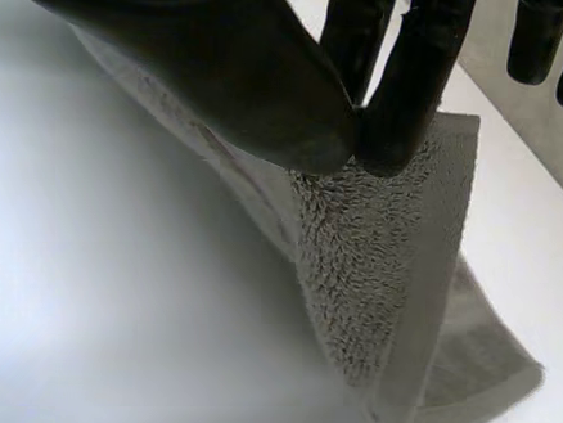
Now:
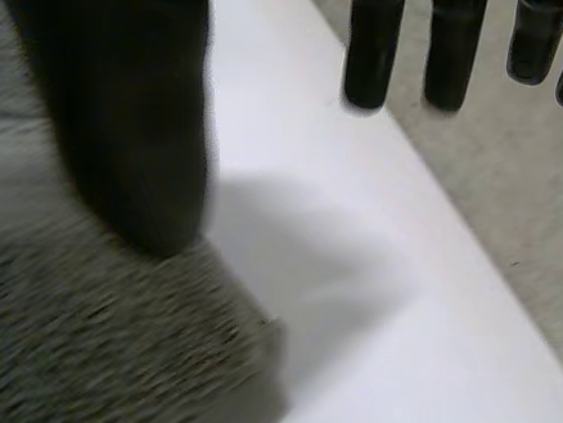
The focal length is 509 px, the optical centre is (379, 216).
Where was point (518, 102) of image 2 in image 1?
out of view
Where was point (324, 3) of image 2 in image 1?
[528, 137]
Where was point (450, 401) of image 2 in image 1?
out of view
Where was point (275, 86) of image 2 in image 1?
[512, 227]
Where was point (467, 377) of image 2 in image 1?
out of view
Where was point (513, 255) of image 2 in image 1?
out of view
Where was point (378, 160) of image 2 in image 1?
out of view
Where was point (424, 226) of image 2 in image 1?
out of view
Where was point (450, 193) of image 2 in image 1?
out of view
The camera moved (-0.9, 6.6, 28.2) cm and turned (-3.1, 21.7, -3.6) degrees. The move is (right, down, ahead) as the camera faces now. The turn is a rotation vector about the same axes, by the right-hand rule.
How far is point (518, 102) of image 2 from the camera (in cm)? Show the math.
Same point in image 1: out of view, so can't triangulate
Depth by eye ≈ 48.1 cm
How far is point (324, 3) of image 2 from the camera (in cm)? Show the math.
Same point in image 1: (528, 137)
Lens distortion: small
Corrected for the turn = (528, 137) rotated by (3.1, -21.7, 3.6) degrees = (337, 115)
Disparity in y = 115 − 3 = 112 px
Pixels from centre = 115 − 216 = -101 px
Depth = (focal length × move down − pixels from centre × move ahead) / disparity = (509 × 6.6 − (-101) × 28.2) / 112 = (3359.4 − (-2848.2)) / 112 = 6207.6 / 112 = 55.4 cm
